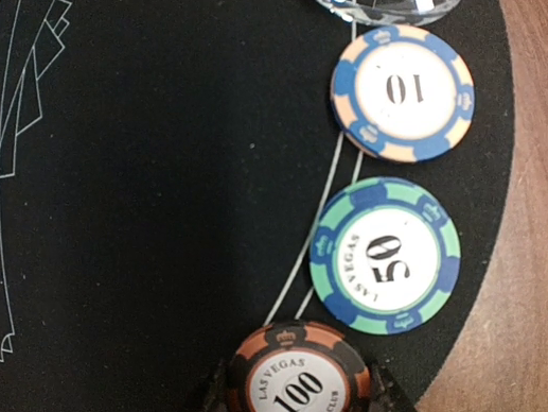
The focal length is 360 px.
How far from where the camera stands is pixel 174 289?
0.104 metres

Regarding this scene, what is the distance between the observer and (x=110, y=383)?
0.355 feet

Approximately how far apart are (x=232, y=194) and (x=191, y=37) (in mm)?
54

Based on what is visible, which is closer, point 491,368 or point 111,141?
point 491,368

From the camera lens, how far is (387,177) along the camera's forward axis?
9.1 cm

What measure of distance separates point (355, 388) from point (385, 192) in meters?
0.051

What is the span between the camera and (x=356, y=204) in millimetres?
89

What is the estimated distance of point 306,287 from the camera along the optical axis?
0.319ft

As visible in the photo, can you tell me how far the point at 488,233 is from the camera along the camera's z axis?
0.089 m

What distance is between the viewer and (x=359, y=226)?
0.089m

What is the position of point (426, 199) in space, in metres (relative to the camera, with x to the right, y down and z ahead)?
(0.039, -0.002, 0.087)

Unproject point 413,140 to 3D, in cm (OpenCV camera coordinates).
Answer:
(3.6, -1.7, 8.7)

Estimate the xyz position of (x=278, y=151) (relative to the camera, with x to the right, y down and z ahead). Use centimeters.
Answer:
(0.1, -1.5, 10.0)

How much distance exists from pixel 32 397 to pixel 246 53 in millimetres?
161

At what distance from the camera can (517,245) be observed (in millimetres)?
89

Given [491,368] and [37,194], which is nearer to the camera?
[491,368]

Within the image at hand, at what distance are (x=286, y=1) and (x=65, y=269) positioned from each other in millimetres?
118

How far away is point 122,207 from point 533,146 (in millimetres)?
131

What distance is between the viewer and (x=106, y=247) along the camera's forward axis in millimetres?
109

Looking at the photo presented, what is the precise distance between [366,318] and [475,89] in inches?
2.87
